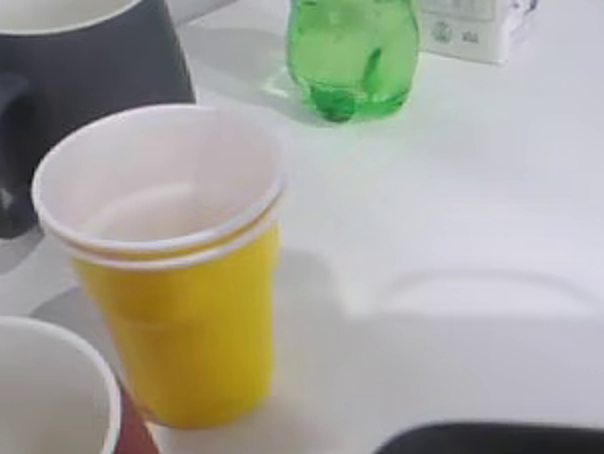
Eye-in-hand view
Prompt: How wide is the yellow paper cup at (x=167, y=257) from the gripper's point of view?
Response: I'd put it at 57 millimetres.

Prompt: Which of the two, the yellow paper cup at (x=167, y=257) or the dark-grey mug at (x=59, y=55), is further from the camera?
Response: Farther: the dark-grey mug

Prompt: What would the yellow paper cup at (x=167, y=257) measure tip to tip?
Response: 100 millimetres.

